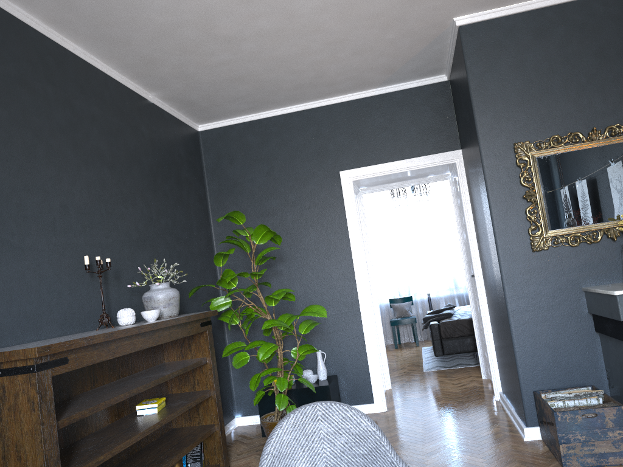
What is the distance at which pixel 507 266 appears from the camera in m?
3.76

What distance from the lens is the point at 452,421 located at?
434cm

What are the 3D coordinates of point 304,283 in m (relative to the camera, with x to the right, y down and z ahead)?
(-0.07, 0.39, 5.19)

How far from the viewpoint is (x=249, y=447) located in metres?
4.45

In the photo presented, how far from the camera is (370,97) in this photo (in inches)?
203

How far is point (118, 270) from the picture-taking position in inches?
142

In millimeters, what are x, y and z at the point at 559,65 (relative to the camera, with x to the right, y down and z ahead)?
(1727, -1232, 3758)

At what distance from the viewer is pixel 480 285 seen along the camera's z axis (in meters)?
4.84

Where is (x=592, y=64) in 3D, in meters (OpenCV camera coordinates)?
(1.94, -1.22, 3.72)

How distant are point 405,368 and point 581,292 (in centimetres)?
364

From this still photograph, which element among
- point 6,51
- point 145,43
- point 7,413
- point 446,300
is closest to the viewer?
point 7,413

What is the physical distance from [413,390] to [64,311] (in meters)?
3.79

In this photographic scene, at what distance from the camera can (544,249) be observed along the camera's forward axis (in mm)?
3696

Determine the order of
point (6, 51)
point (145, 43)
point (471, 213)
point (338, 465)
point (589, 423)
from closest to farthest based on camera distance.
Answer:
point (338, 465) → point (6, 51) → point (589, 423) → point (145, 43) → point (471, 213)

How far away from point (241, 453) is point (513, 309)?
2383 millimetres

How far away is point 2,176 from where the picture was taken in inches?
106

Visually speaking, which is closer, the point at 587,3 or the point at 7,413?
the point at 7,413

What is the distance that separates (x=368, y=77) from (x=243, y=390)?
10.4 ft

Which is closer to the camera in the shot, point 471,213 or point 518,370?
point 518,370

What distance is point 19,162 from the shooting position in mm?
2823

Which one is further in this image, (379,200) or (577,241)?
(379,200)

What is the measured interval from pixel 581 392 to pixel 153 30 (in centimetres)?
353

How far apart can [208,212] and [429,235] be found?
5050 mm
